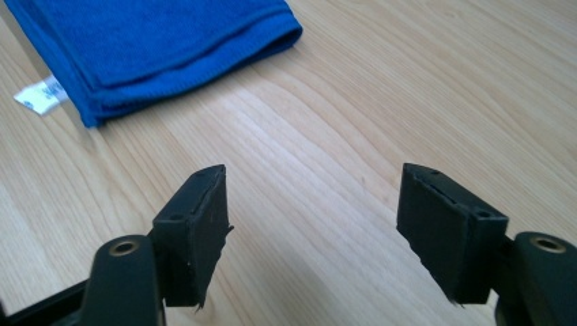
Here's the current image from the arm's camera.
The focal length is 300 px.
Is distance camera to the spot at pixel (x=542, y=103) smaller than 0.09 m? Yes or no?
no
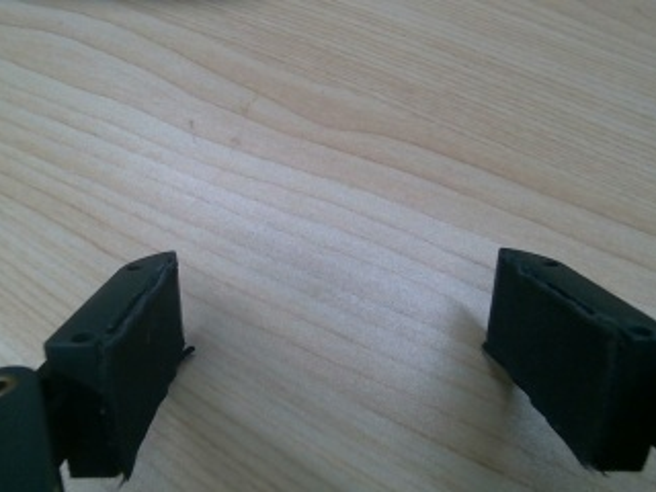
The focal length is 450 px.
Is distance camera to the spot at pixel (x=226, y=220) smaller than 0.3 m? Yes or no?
yes
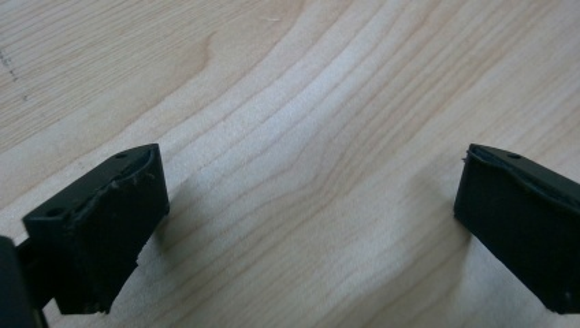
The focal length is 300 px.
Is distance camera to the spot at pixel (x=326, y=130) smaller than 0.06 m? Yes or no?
no
